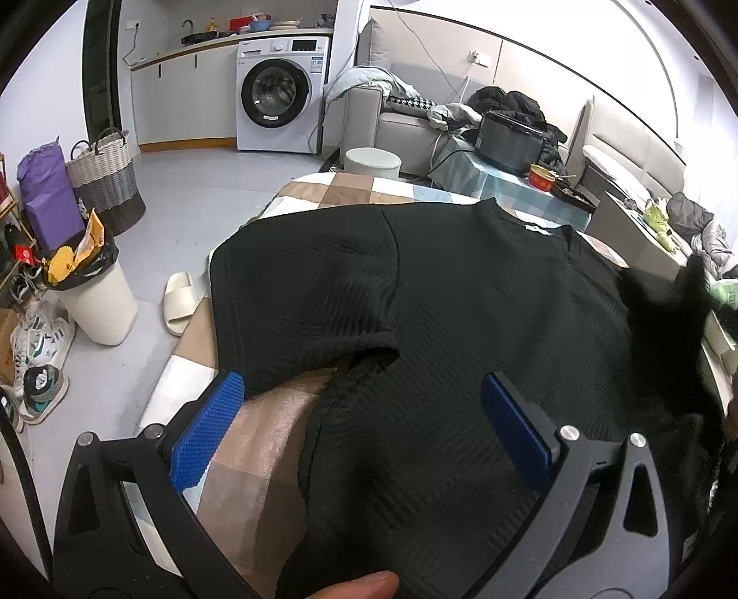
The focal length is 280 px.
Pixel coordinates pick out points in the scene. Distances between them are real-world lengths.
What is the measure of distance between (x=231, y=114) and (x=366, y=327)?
2.597 meters

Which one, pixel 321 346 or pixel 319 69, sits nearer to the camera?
pixel 321 346

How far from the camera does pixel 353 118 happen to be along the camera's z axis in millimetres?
1465

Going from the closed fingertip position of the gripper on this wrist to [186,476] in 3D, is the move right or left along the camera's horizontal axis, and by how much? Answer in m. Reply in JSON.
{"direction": "left", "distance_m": 0.050}

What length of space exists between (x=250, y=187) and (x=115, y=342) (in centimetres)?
124.3

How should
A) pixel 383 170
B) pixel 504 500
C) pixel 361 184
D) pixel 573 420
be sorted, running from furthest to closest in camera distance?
pixel 383 170
pixel 361 184
pixel 573 420
pixel 504 500

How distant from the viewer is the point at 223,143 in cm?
215.7

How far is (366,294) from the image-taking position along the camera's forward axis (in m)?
0.246

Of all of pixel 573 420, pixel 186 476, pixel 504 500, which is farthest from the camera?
pixel 573 420

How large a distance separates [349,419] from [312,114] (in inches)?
83.16

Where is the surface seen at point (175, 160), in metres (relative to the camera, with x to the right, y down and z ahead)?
(-1.643, -1.180, 1.978)

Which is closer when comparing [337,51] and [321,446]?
[321,446]

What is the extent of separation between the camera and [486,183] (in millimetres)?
922

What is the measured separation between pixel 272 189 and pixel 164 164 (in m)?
1.324

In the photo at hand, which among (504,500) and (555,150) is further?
(555,150)

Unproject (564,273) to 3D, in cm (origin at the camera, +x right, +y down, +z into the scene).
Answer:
(30.4, -2.6, 34.4)

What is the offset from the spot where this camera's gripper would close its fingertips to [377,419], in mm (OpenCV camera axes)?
(14, 56, 60)

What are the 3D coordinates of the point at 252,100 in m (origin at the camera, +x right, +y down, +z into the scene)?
(-0.816, -1.473, 1.736)

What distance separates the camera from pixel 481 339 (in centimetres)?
26.0

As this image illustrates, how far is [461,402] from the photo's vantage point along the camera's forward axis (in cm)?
21.1

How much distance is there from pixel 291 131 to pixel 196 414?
224.1 cm

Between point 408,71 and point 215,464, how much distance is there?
2635 millimetres

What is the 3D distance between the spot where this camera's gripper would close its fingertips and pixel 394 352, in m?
0.090

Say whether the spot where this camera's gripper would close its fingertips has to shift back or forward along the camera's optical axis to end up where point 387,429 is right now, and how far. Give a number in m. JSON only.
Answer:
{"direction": "forward", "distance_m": 0.056}

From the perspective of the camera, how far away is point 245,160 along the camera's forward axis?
6.402 ft

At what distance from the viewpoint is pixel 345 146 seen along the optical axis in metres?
1.606

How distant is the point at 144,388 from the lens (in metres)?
0.682
